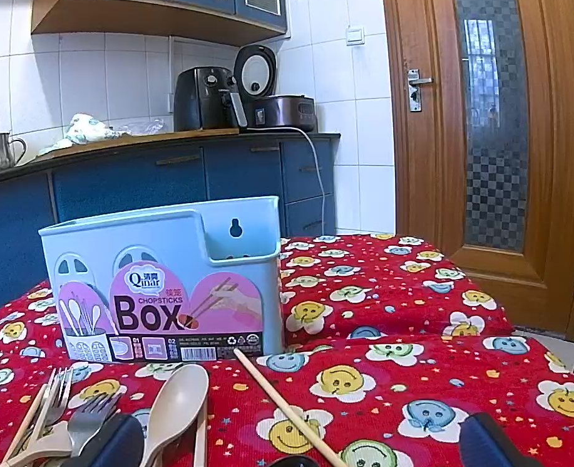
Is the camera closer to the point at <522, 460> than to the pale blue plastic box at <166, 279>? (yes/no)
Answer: Yes.
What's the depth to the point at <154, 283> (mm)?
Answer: 254 mm.
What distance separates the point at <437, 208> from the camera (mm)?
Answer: 1474 mm.
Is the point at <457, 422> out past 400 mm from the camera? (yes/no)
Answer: No.
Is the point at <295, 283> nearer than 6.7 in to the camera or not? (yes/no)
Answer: No.
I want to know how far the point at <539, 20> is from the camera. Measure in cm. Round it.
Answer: 107 cm.
